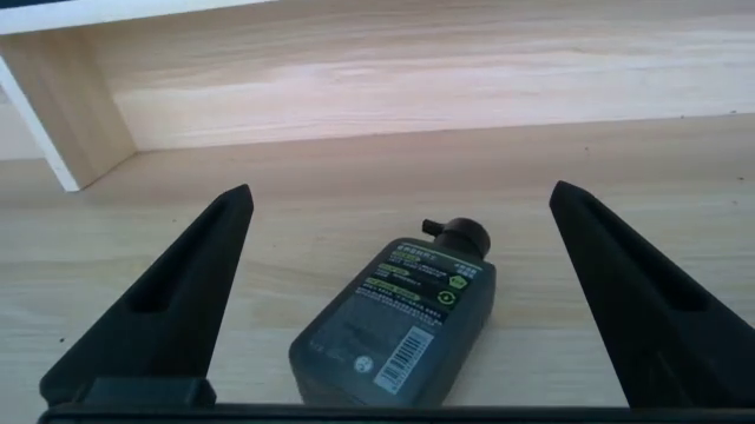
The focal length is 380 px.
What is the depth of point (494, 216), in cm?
34.6
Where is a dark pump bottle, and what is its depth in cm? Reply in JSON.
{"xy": [379, 353], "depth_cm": 17.2}
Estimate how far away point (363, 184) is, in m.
0.416
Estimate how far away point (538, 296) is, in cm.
25.3
